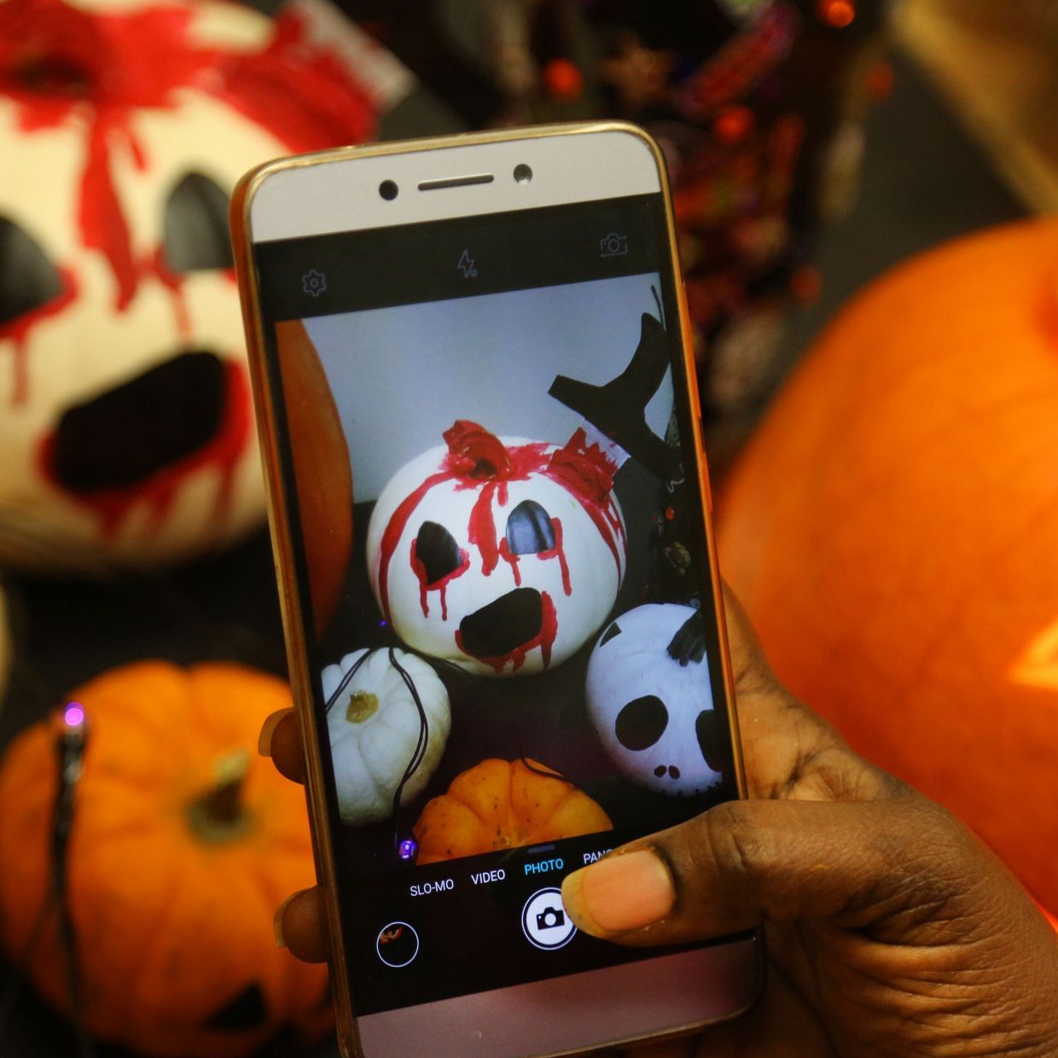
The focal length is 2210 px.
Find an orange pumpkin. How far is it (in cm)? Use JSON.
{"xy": [162, 865], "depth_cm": 45.6}
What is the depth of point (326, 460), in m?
0.365
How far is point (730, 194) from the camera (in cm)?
54.5
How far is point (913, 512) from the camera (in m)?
0.461
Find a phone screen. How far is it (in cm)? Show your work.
Position in the image: (491, 575)
Edge pixels: (491, 215), (498, 988)
Size in the image = sqrt((498 - 491)^2 + (988 - 215)^2) = 773 px
Actual size: about 13.0 cm
Depth = focal length * actual size / size in the image = 2210 * 13.0 / 773 = 37.2 cm
